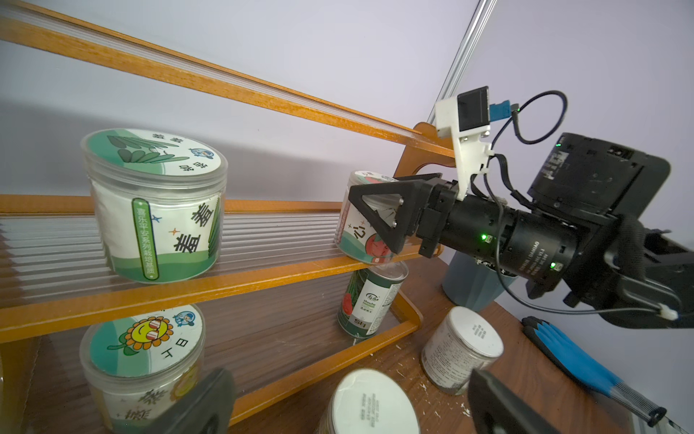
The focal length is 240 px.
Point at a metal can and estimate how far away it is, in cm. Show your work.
Location: (374, 285)
Opposite edges: (349, 283), (389, 305)
Size in pixels = √((389 − 349)² + (305 − 283)²) = 46 px
Actual size ≈ 6.5 cm
Distance = focal length × actual size ÷ size in pixels = 240 × 6.5 ÷ 46 = 33.9 cm
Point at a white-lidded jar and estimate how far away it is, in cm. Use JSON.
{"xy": [157, 175], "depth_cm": 15.1}
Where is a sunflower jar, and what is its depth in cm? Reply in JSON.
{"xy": [141, 353], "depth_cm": 19.5}
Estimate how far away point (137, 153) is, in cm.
16.1
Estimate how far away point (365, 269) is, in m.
0.334
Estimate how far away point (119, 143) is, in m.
0.163
